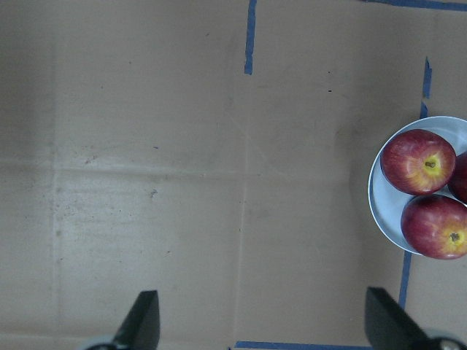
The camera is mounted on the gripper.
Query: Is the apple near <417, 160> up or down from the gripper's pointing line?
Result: It's up.
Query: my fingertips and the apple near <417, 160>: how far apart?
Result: About 0.307 m straight-line.
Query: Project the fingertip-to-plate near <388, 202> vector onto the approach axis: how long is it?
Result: Approx. 0.296 m.
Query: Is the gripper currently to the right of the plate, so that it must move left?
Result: No
